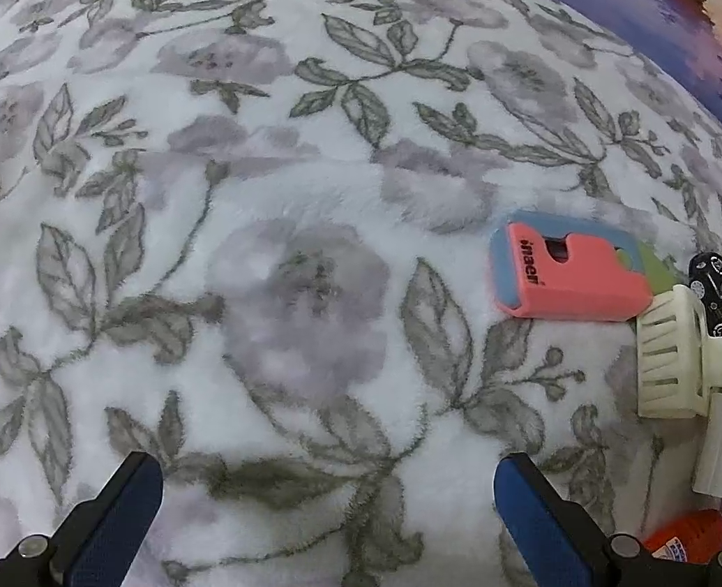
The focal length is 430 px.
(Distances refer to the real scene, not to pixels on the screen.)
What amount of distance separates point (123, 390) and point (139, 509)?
52mm

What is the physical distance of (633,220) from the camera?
0.17 meters

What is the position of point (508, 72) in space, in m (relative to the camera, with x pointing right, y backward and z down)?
(0.087, -0.216, -0.130)

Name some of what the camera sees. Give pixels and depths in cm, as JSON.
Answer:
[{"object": "pink case", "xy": [567, 278], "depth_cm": 14.5}]

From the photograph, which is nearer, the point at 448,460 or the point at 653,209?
the point at 448,460

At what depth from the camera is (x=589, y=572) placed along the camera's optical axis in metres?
0.06

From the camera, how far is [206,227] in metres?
0.15

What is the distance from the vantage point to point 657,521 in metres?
0.13

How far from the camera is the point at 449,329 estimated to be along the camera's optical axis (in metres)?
0.15

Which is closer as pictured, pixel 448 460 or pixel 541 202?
pixel 448 460

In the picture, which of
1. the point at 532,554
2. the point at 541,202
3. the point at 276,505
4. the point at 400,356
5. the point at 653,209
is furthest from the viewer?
the point at 653,209

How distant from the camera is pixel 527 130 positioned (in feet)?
0.65

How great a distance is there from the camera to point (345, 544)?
0.12 metres

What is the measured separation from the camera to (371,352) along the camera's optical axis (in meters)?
0.14

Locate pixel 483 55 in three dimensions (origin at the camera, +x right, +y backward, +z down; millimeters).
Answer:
(74, -218, -141)

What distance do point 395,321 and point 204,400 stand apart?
2.79 inches

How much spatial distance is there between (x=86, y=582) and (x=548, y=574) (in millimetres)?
98

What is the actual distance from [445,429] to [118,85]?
0.22 meters
